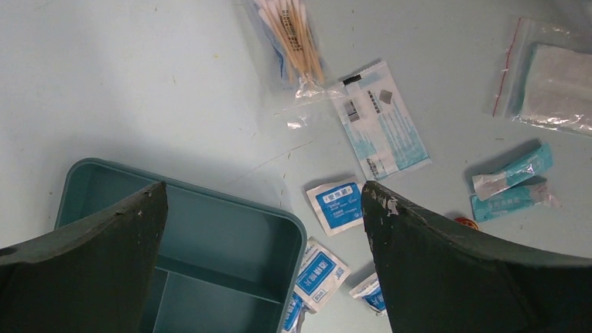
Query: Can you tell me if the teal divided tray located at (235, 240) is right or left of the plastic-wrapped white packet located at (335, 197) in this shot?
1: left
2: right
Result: 1
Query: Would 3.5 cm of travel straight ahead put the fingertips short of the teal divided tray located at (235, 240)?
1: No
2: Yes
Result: 2
